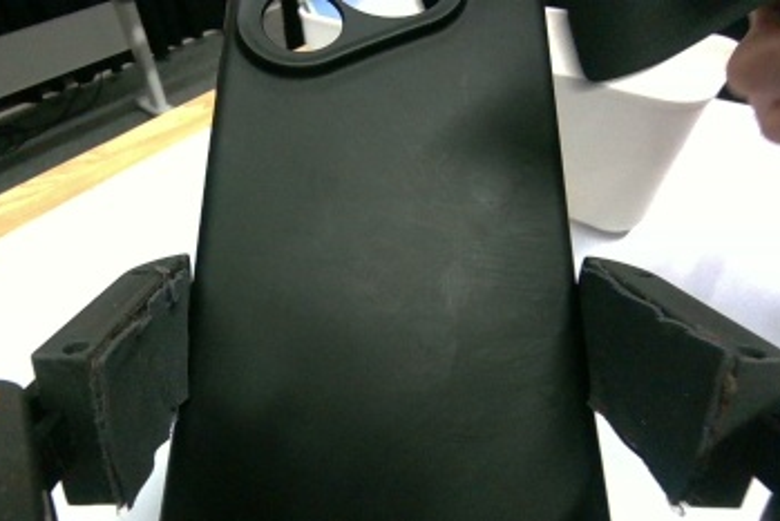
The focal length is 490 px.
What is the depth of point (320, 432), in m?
0.087
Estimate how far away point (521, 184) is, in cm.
9.6
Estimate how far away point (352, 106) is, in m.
0.102
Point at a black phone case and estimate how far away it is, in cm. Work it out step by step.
Position in the image: (385, 414)
Edge pixels: (197, 268), (571, 268)
Size in pixels = 571 - 197 = 374 px
Actual size: about 7.3 cm
Distance = focal length * actual size / size in pixels = 490 * 7.3 / 374 = 9.6 cm
